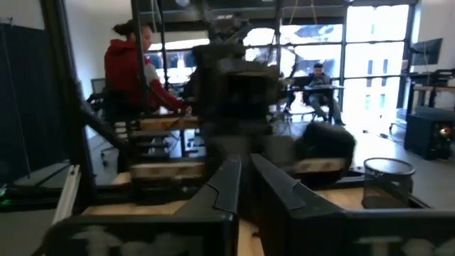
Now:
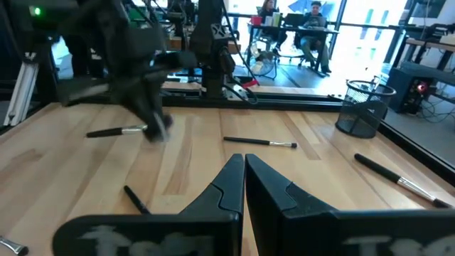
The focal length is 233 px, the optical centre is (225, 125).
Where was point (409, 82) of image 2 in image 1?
[430, 126]
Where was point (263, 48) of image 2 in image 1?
[274, 110]
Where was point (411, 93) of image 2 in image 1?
[436, 138]
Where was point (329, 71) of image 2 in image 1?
[343, 124]
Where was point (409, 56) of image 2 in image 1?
[422, 101]
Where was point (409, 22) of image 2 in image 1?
[411, 70]
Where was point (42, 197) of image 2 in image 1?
out of view
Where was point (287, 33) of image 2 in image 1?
[295, 93]
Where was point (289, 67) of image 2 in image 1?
[303, 124]
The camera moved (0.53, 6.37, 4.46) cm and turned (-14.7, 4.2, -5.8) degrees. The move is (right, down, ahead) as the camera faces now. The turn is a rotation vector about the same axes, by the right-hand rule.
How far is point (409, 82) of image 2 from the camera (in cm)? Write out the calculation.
Same point in image 1: (430, 126)
Lens distortion: small
With the camera's turn undone = (430, 126) rotated by (14.7, -4.2, 5.8) degrees = (407, 86)
Shift in y = 86 - 82 = 4 px, too small to triangulate
Estimated depth ≈ 268.8 cm
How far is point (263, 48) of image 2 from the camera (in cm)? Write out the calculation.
Same point in image 1: (274, 110)
Lens distortion: small
With the camera's turn undone = (274, 110) rotated by (14.7, -4.2, 5.8) degrees = (263, 53)
Shift in y = 53 - 48 = 5 px, too small to triangulate
Estimated depth ≈ 371.5 cm
